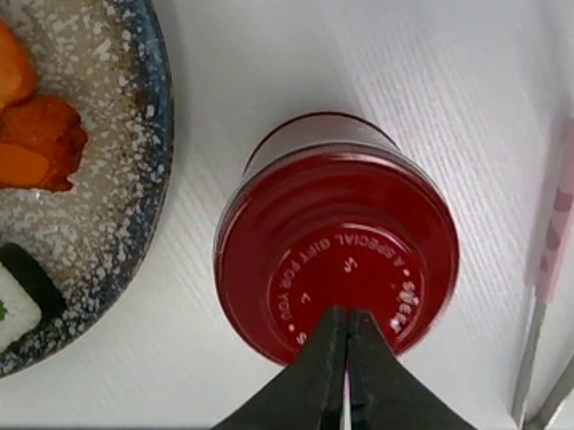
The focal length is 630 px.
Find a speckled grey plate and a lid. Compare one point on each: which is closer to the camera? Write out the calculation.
Speckled grey plate: at (80, 13), depth ≈ 27.0 cm
Lid: at (342, 223), depth ≈ 17.2 cm
Depths: 17.2 < 27.0
Closer to the camera: lid
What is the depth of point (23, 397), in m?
0.33
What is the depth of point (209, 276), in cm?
32.1
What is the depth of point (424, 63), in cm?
29.8
